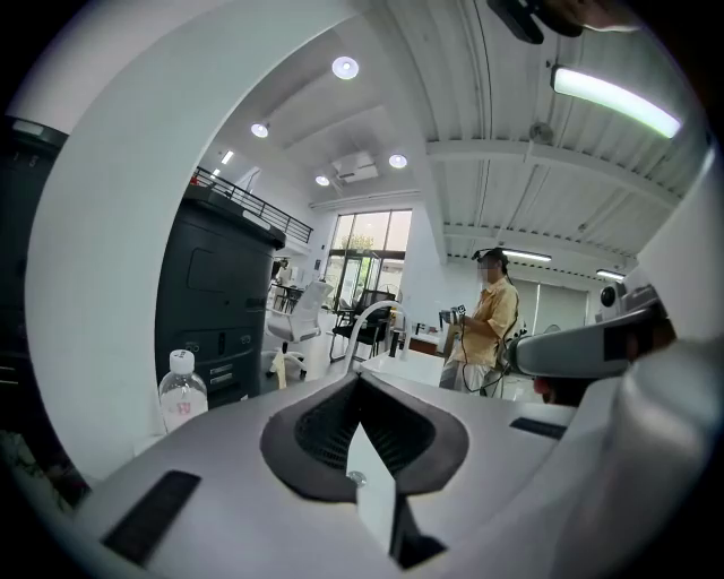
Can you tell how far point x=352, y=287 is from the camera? 5.70 m.
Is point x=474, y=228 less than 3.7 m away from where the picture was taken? Yes.
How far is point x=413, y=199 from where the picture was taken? 4.80 m.
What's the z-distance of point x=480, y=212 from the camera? 2.20 m.
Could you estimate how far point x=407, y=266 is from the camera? 4.81 m.
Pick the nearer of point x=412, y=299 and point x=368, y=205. Point x=412, y=299.
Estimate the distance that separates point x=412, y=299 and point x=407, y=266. 0.96 m.
